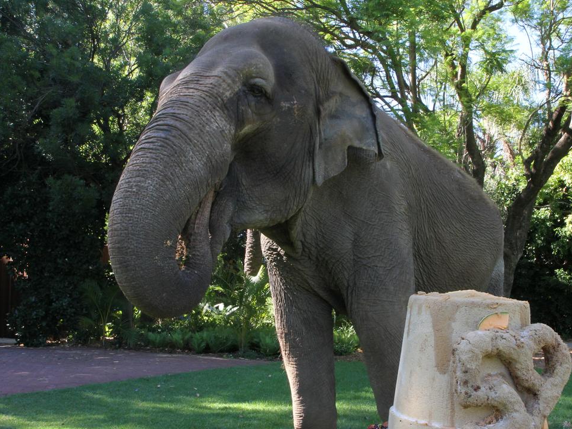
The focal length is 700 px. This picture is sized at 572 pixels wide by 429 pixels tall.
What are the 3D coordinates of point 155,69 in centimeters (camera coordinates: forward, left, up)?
(1589, 294, 327)

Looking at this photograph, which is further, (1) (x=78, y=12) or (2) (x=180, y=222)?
(1) (x=78, y=12)

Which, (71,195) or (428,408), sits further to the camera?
(71,195)

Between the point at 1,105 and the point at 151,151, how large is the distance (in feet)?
46.9

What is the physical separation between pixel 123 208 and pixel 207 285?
524mm

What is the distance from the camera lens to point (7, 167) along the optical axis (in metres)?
17.8

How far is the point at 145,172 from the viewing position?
2.59m

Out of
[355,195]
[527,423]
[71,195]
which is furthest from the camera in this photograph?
[71,195]

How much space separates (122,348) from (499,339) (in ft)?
51.6

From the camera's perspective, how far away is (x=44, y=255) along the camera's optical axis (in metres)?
17.8

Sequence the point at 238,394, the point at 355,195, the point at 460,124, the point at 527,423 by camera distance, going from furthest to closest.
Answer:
the point at 460,124
the point at 238,394
the point at 355,195
the point at 527,423

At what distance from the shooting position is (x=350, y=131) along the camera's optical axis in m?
3.42

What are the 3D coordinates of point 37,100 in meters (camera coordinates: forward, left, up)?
(16.04, 5.59, 2.57)

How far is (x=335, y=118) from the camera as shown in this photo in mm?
3422

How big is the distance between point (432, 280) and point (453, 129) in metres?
9.24

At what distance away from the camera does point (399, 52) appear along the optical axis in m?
12.5

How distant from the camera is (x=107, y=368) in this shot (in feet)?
43.7

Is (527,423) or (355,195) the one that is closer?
(527,423)

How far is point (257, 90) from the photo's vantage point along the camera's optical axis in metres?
3.00

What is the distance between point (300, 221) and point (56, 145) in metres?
13.0

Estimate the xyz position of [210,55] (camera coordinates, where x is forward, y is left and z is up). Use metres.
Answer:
(3.10, 0.33, 0.70)

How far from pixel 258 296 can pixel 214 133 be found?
45.6 ft

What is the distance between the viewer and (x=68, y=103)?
50.4 feet
